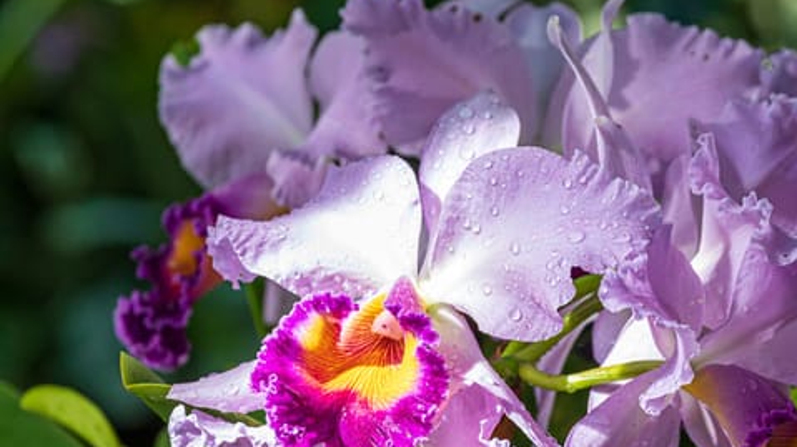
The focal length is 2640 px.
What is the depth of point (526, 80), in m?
0.908
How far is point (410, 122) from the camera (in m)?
0.912
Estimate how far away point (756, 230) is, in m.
0.815
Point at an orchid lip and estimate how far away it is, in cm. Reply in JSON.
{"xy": [353, 383], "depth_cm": 81.7}
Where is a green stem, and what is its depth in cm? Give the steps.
Location: (583, 376)
Edges: (521, 379), (661, 364)
Apparent size = √((661 - 521)² + (379 - 364)²) = 141 px
Physical size ≈ 4.4 cm
Distance = focal length × physical size / apparent size = 2640 × 4.4 / 141 = 82.4 cm
